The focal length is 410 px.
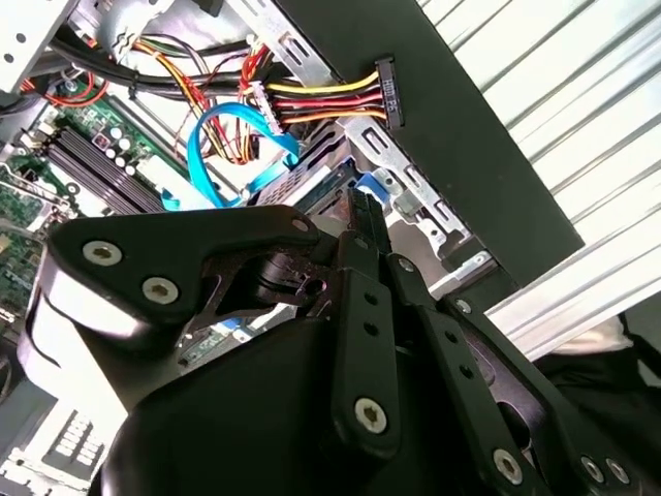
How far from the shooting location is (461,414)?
0.074 m

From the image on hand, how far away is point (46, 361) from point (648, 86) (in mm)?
419

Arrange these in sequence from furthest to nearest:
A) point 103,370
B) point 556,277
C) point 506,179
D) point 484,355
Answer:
point 556,277 → point 506,179 → point 484,355 → point 103,370

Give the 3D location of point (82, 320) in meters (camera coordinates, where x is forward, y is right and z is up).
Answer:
(0.069, -0.042, -0.013)

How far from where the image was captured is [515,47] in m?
0.307

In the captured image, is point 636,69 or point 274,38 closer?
point 274,38

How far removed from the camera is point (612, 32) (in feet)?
0.989

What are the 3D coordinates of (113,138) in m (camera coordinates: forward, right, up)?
(0.319, -0.170, 0.084)

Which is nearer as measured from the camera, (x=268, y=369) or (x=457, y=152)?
(x=268, y=369)

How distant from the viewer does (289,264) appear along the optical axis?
112 mm

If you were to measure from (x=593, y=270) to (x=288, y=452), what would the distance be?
0.437 m

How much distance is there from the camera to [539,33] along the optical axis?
0.991 ft

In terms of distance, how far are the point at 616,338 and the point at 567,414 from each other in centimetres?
48.5

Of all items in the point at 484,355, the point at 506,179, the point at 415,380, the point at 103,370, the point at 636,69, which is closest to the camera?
the point at 103,370

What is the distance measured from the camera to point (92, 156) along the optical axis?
320 mm

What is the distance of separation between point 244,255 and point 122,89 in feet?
0.906

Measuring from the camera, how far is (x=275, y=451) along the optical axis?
0.198ft

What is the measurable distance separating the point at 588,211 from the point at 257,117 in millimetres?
323

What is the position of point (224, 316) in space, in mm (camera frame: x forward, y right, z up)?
(103, -26, -18)

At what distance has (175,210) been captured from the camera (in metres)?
0.298

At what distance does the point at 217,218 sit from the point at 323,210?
0.107m

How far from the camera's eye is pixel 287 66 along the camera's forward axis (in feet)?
0.509

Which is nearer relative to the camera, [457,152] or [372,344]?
[372,344]
